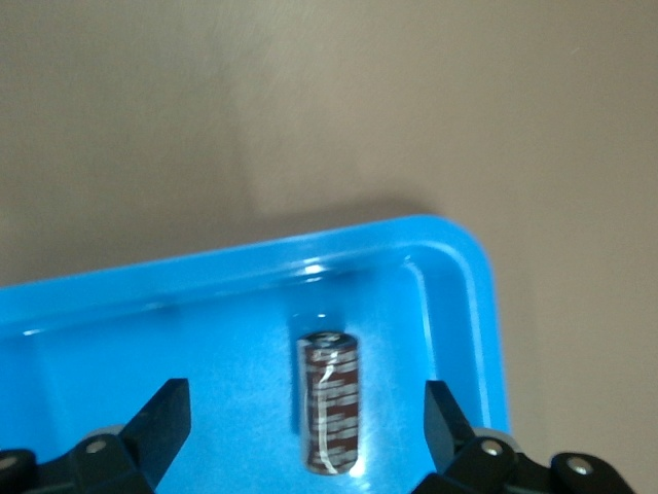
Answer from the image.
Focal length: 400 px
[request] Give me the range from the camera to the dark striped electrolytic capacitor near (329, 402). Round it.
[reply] Approx. 7 inches.
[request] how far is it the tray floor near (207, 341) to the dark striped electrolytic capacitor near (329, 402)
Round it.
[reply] Approx. 3 inches.
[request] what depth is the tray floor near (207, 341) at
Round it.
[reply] Approx. 8 inches.
